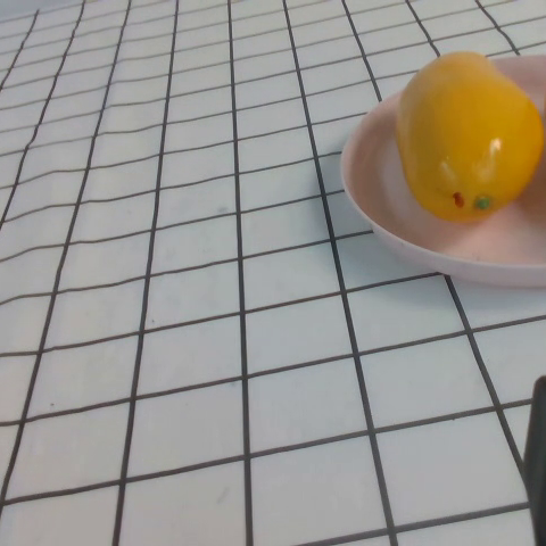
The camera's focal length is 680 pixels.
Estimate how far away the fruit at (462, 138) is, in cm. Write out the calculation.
Real span ≈ 6.8 cm
Opposite edges: (411, 190), (516, 86)
Span in the image = √((516 - 411)² + (190 - 86)²) = 148 px
Distance = focal length × real span / span in the image = 680 × 6.8 / 148 = 31.2 cm
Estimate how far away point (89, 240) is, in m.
0.412
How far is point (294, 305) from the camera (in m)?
0.333
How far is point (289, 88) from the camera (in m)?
0.506
